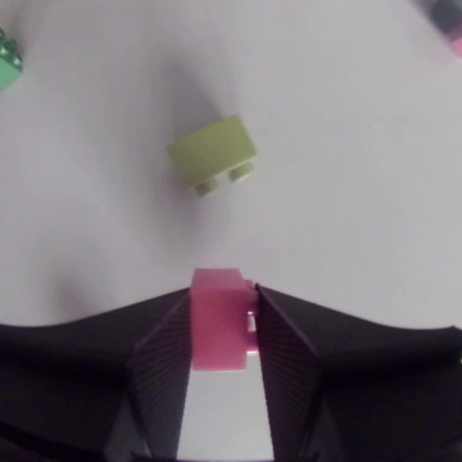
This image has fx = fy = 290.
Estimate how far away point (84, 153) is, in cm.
13.7
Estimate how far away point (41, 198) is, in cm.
13.6
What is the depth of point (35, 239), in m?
0.136
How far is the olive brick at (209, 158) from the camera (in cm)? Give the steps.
Actual size ≈ 3.1 cm
Edge pixels: (177, 174), (250, 139)
Size in pixels = sqrt((250 - 177)^2 + (174 - 139)^2) = 81 px
Depth = focal length * actual size / size in pixels = 290 * 3.1 / 81 = 11.1 cm
